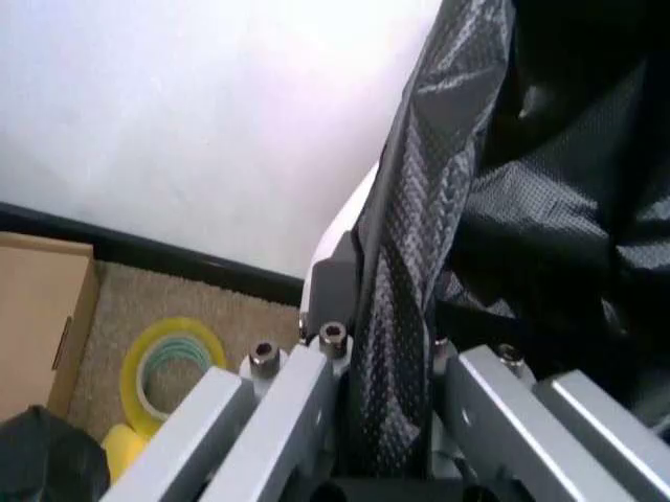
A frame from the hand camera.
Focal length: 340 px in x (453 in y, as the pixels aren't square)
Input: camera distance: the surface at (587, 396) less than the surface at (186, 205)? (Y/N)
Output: Y.
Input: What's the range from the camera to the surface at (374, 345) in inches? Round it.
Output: 3in.
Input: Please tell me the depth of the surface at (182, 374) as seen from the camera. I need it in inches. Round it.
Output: 18in.
